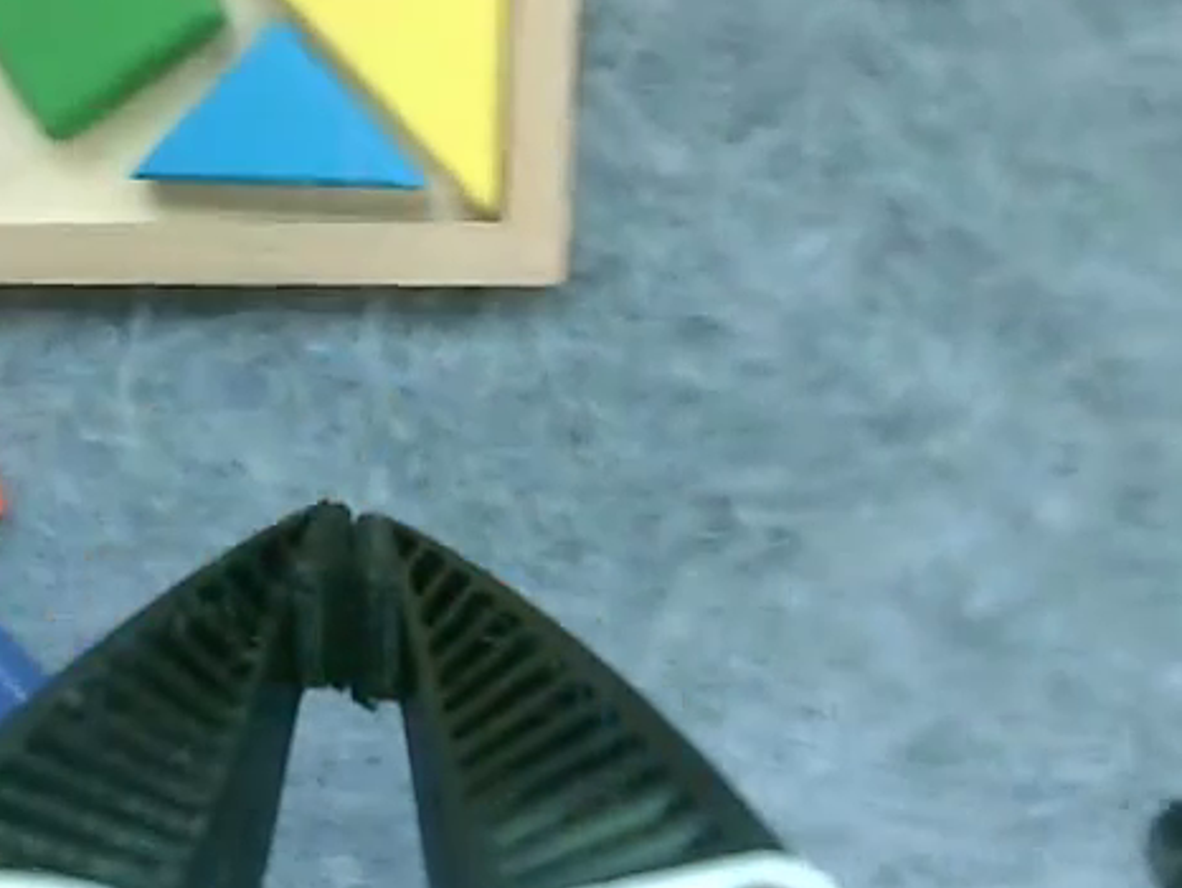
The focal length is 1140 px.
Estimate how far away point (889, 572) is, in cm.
17.9
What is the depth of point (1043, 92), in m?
0.169
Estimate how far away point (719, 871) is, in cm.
7.6
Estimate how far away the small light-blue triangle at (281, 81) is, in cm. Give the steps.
True size: about 2.4 cm
Edges: (278, 183), (284, 25)
Size in pixels = sqrt((284 - 278)^2 + (183 - 25)^2) = 158 px
Depth = focal length * true size / size in pixels = 1140 * 2.4 / 158 = 17.3 cm
